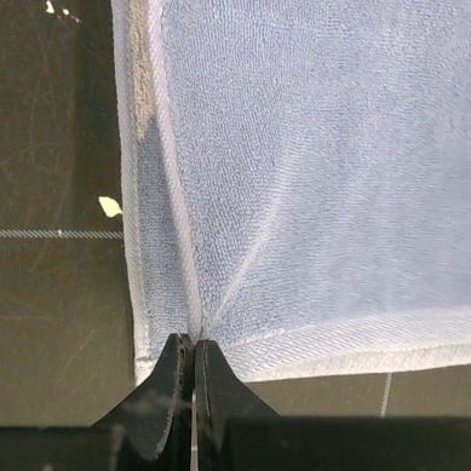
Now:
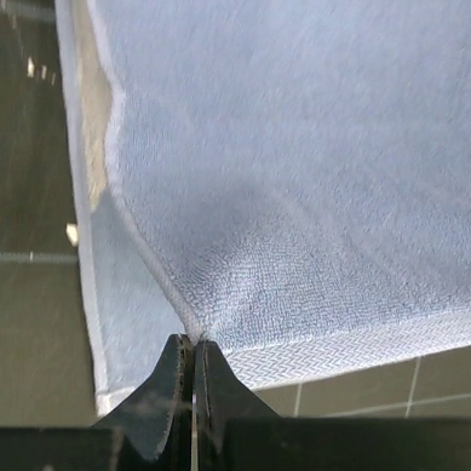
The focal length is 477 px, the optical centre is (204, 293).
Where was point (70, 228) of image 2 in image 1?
[103, 198]
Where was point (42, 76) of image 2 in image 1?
[64, 19]
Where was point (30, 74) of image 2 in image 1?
[50, 16]
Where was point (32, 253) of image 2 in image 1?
[60, 230]
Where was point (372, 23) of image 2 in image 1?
out of view
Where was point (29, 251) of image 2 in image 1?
[57, 227]
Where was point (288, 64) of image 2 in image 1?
out of view
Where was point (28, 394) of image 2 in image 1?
[62, 388]
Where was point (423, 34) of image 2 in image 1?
out of view
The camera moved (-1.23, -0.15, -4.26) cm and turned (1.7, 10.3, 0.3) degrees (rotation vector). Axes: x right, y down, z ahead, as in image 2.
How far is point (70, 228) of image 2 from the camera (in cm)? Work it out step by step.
Match in image 1: (103, 198)
Lens distortion: small
With the camera's turn undone = (103, 198) rotated by (-1.7, -10.3, -0.3) degrees = (9, 208)
Disparity in x = 9 - 70 = -61 px
Pixels from centre = 9 - 204 = -195 px
Depth = (focal length * move right - pixels from centre * move ahead) / disparity = (477 * (-1.23) - (-195) * (-4.26)) / (-61) = (-586.71 - 830.7) / (-61) = -1417.41 / (-61) = 23.2 cm
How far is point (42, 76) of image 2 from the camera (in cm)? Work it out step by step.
Match in image 1: (64, 19)
Lens distortion: small
With the camera's turn undone = (64, 19) rotated by (-1.7, -10.3, -0.3) degrees = (-34, 19)
Disparity in x = -34 - 42 = -76 px
Pixels from centre = -34 - 204 = -238 px
Depth = (focal length * move right - pixels from centre * move ahead) / disparity = (477 * (-1.23) - (-238) * (-4.26)) / (-76) = (-586.71 - 1013.88) / (-76) = -1600.59 / (-76) = 21.1 cm
